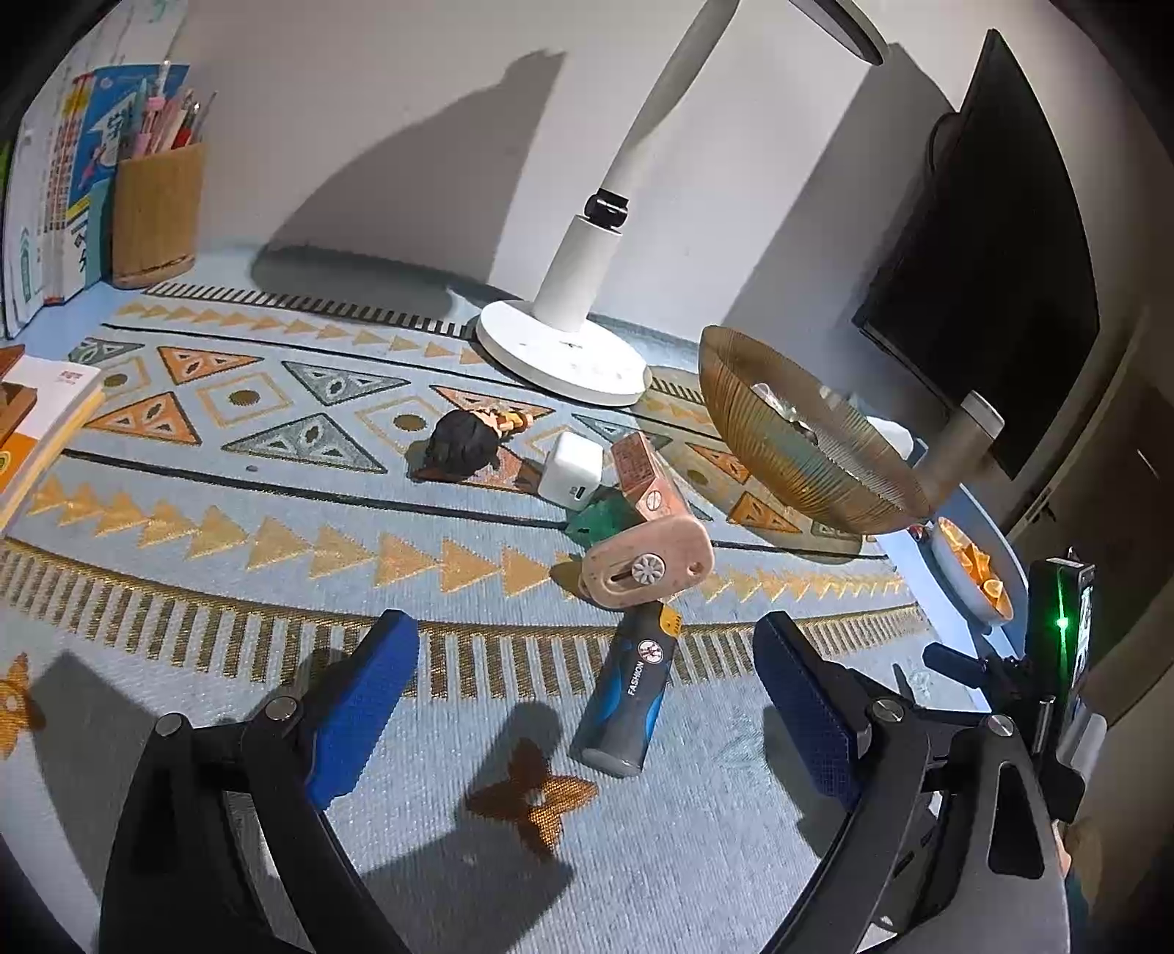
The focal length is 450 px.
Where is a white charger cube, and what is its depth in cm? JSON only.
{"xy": [573, 470], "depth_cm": 22.0}
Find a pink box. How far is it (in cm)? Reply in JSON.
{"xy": [646, 481], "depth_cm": 20.5}
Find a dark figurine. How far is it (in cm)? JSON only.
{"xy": [467, 445], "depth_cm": 20.2}
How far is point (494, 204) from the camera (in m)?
0.355
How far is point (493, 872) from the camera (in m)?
0.096
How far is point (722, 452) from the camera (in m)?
0.369
